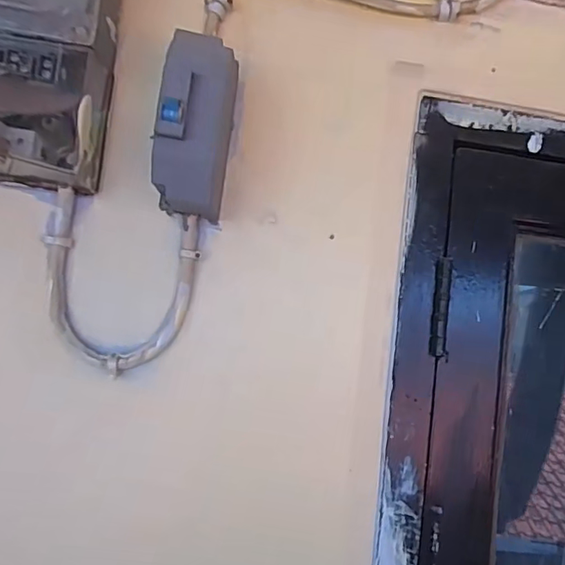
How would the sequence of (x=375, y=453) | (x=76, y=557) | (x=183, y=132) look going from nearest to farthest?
(x=183, y=132), (x=375, y=453), (x=76, y=557)

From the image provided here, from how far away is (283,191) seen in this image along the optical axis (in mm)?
429

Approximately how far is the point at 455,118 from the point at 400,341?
0.200 m

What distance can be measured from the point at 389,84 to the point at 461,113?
0.225ft

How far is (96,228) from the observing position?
0.421 metres

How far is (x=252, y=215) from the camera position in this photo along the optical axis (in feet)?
1.386

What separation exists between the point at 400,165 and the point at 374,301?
0.118 metres

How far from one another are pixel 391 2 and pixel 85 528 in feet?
1.866

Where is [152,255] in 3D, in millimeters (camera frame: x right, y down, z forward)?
(-95, -19, 418)

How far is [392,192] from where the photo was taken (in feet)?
1.407

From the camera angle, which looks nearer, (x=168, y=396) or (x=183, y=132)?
(x=183, y=132)

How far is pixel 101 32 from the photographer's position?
0.399 meters

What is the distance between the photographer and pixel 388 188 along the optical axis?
42.9cm

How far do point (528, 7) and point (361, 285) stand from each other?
29.0 cm

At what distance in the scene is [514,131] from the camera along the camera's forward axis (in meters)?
0.436

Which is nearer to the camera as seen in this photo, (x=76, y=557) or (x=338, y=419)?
(x=338, y=419)

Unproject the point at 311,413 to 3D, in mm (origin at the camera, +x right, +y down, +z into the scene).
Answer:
(26, 108, 417)

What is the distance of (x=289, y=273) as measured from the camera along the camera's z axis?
1.377 feet

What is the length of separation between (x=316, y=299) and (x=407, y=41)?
0.752 ft

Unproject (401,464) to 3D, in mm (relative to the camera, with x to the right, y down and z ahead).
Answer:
(99, 150, 404)

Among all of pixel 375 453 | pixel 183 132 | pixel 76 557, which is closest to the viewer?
pixel 183 132

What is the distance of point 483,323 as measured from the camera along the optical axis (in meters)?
0.415

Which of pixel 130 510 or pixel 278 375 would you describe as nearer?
pixel 278 375
